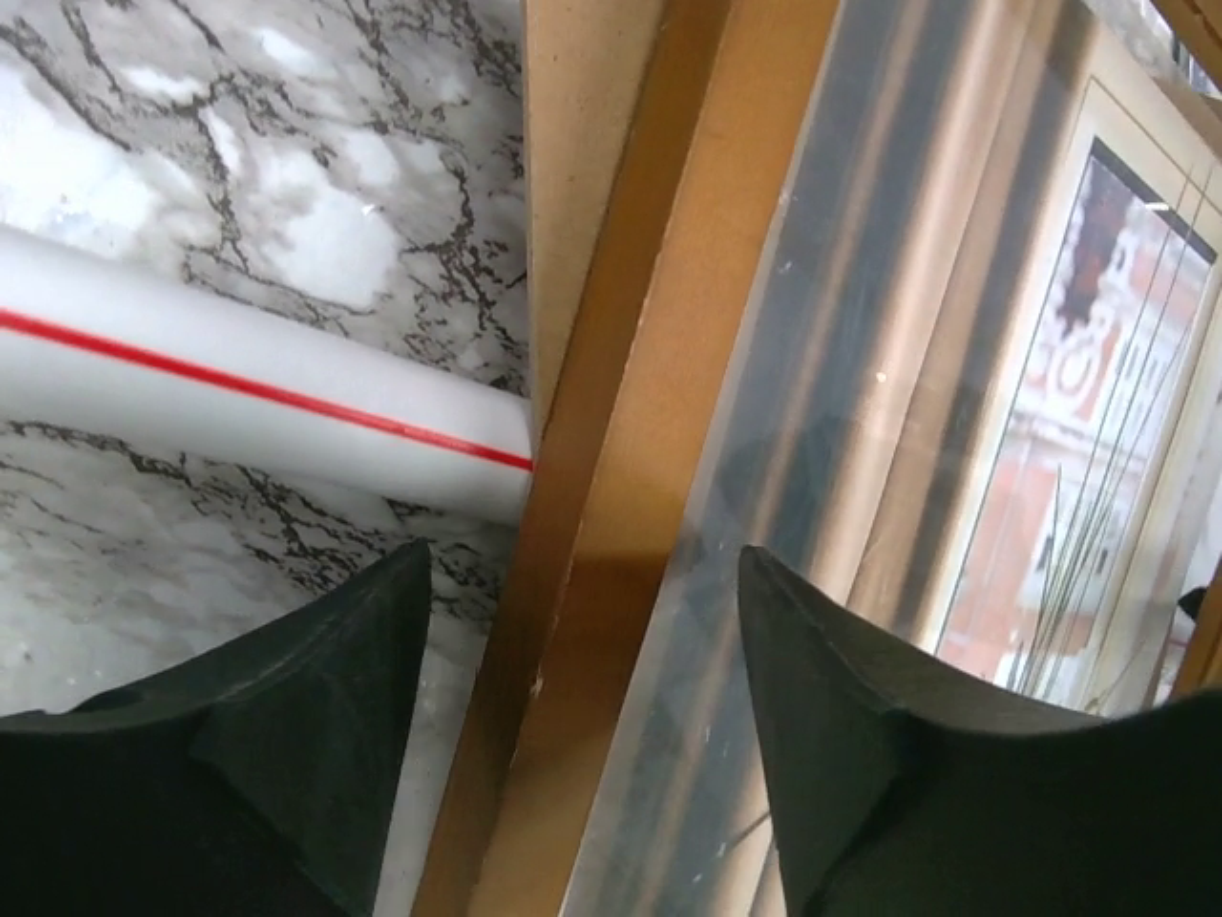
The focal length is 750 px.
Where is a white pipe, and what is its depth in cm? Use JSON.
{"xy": [128, 354], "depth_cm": 10.2}
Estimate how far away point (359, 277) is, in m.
0.14
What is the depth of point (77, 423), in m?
0.11
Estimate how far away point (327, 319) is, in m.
0.14
